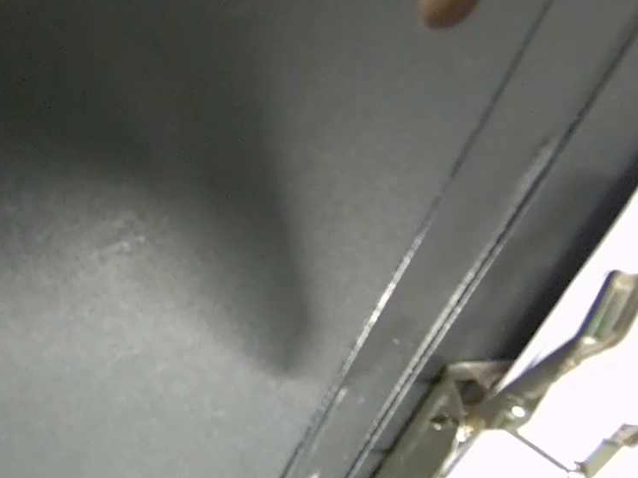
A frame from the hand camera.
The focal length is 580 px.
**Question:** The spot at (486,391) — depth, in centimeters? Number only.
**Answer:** 14

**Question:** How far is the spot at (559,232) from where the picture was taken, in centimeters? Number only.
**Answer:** 12

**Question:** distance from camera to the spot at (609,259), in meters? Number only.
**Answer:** 0.13

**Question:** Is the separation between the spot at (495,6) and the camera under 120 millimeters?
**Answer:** Yes.

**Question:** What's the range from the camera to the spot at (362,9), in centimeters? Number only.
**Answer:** 7

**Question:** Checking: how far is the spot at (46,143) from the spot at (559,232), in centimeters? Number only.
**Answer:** 9

